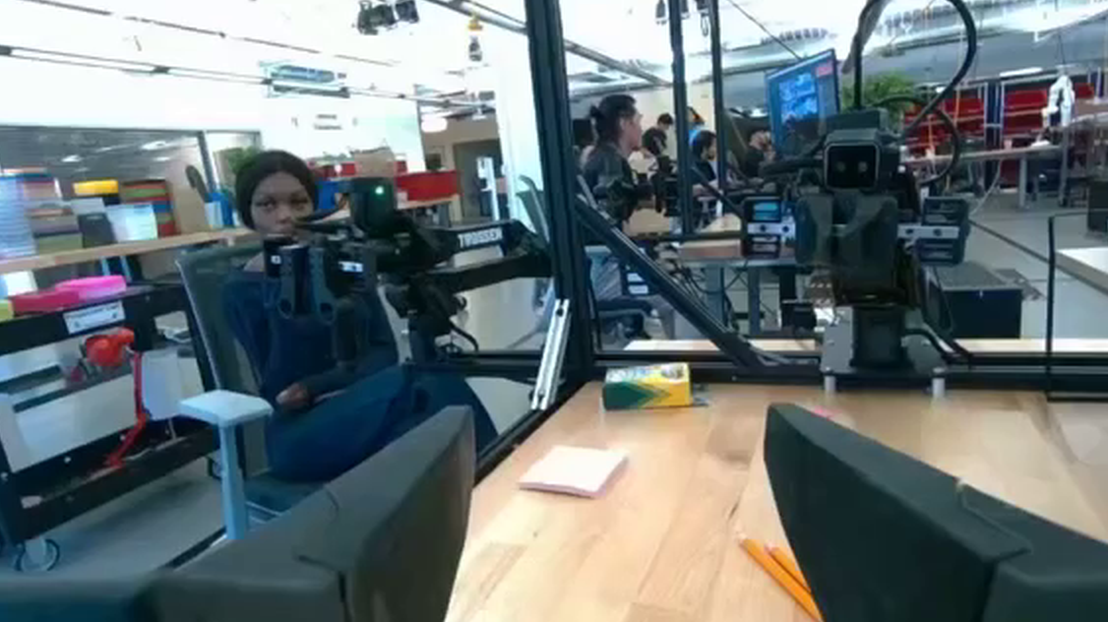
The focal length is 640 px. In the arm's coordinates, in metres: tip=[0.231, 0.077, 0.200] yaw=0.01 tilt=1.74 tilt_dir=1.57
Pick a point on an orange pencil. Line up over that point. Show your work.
Orange pencil: at (752, 544)
Spot straight below the gripper: below the image
Error right in the image ≈ 0.097 m
Error up in the image ≈ 0.307 m
Image right, in the arm's axes = (cos(yaw), sin(yaw)) = (cos(0.01), sin(0.01)) = (1.000, 0.010)
Image up, in the arm's axes = (-sin(yaw), cos(yaw)) = (-0.010, 1.000)
Move = error right × image right + error up × image up = 0.097 × (1.000, 0.010) + 0.307 × (-0.010, 1.000) = (0.094, 0.308) m
Goal = tip + move = (0.231, 0.077) + (0.094, 0.308) = (0.325, 0.385) m
Distance to move = √(0.094² + 0.308²) = 0.322 m
Already lined up (within 0.02 m)? 0.322 ≥ 0.02, so no
